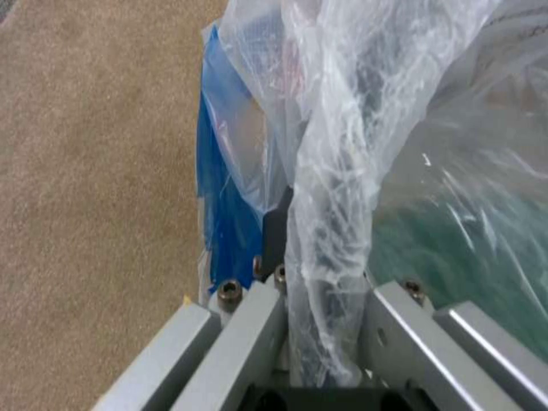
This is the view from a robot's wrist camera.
Compared with point (x=134, y=255), is point (x=138, y=66) farther from the camera? Write 1 for yes and 0 for no.

1

Compared with point (x=22, y=379), is point (x=139, y=93) farther from the camera? Write 1 for yes and 0 for no.

1

Compared with point (x=194, y=351), is point (x=89, y=157) farther from the camera? Write 1 for yes and 0 for no.

1

How far away does point (x=148, y=369) sit from the point where this was shot?

6.7 cm

Length of the straight line joining point (x=148, y=369) and point (x=139, y=93)?

44.6 cm

Based on this photo, what's the distance between point (x=89, y=157) and point (x=22, y=379)?

22.1 cm

